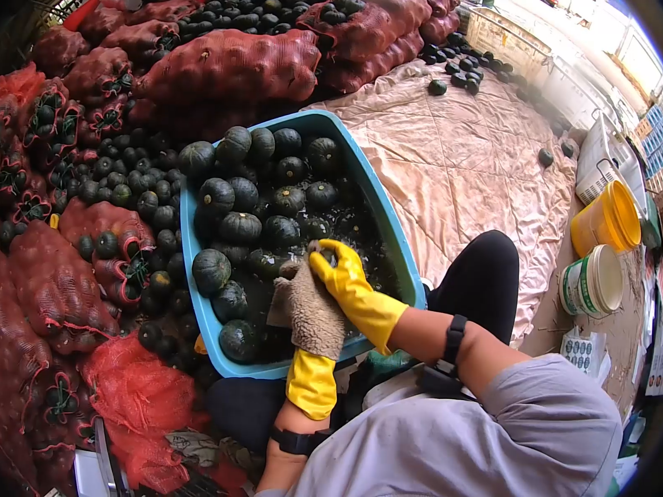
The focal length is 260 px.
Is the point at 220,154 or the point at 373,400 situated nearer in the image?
the point at 373,400

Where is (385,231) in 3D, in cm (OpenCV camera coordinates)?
(12.6, -3.8, 58.8)

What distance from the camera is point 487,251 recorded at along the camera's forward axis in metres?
0.393

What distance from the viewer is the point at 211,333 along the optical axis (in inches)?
18.09

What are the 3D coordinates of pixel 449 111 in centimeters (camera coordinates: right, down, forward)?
(56.4, -63.6, 98.2)

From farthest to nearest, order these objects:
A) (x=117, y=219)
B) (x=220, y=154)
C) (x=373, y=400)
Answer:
1. (x=117, y=219)
2. (x=220, y=154)
3. (x=373, y=400)

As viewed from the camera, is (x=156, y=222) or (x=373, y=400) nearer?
(x=373, y=400)

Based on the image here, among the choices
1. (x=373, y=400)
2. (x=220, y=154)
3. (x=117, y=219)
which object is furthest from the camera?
(x=117, y=219)

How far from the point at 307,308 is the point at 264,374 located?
0.168m

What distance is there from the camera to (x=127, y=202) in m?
0.746

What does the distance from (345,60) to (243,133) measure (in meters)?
0.701

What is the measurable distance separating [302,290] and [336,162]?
351mm

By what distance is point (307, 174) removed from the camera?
0.656 metres

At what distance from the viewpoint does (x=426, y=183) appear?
0.873 metres

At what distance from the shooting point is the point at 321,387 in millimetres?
354

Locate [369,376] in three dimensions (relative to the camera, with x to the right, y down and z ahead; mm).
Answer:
(83, 271, 490)

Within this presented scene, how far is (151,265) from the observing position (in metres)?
0.754

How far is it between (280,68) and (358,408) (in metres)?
1.034

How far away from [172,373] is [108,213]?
629mm

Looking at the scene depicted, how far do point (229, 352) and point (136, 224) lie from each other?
2.061 ft

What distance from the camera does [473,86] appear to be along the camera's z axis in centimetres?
99.7

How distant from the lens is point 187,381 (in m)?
0.609
